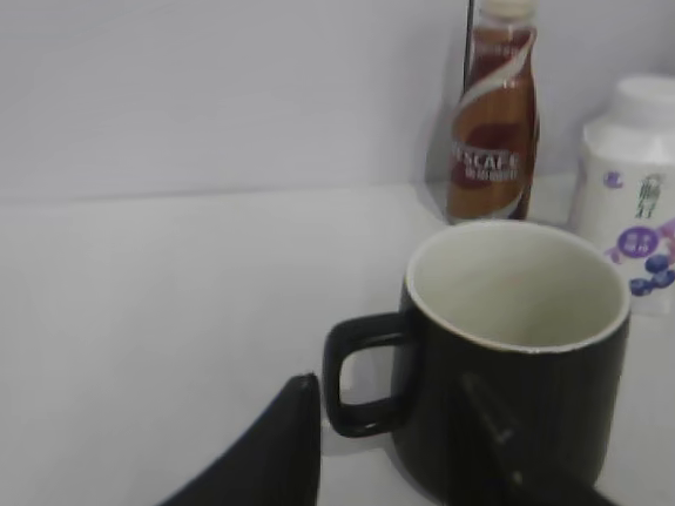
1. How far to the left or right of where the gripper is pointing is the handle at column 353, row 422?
0.8 centimetres to the left
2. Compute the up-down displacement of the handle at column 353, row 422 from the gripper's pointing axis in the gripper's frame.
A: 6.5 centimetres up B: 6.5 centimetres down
B
